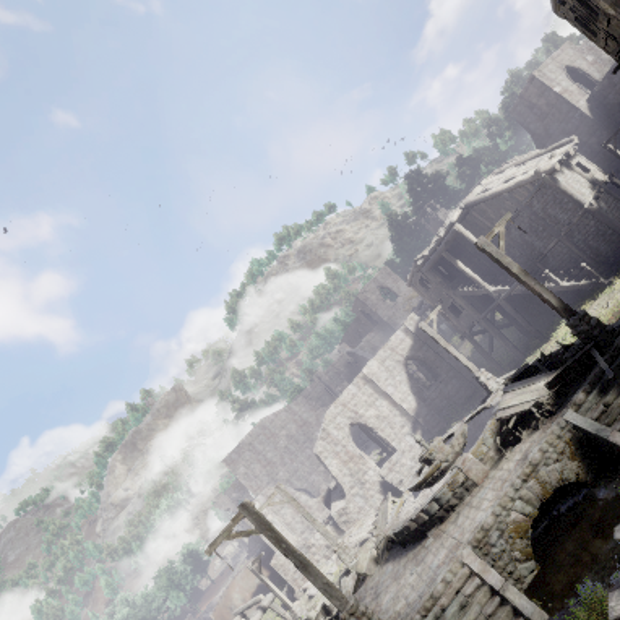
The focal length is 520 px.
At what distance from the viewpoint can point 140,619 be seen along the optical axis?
82886 mm

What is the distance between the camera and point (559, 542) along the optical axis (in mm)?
11976

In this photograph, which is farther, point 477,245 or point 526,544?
point 477,245

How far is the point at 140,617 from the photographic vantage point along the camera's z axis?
82949mm

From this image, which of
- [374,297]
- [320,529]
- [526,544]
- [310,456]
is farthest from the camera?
[374,297]

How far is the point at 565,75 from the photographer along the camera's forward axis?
3881cm

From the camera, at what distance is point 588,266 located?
27499 mm

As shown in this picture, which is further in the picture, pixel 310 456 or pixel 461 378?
pixel 310 456

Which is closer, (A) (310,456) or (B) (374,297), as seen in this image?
(A) (310,456)

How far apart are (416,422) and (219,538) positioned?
2757cm

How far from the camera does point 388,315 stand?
66058 millimetres

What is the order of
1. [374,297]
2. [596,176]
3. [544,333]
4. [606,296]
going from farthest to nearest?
1. [374,297]
2. [544,333]
3. [596,176]
4. [606,296]

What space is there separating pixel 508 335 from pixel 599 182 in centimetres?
1473

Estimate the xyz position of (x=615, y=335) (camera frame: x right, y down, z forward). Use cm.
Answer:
(874, 71, 1397)

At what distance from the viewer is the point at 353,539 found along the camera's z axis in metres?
32.9

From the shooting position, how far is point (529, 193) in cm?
2969

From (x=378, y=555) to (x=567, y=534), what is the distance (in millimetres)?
9075

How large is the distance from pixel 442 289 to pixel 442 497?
2211 cm

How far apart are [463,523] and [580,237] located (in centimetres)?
2149

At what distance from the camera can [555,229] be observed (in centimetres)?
2966

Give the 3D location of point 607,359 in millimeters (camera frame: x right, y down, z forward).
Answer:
(8041, 1322, 13226)

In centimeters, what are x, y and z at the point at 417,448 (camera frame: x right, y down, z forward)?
(826, 1030, 3809)

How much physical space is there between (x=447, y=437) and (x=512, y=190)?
17941 millimetres
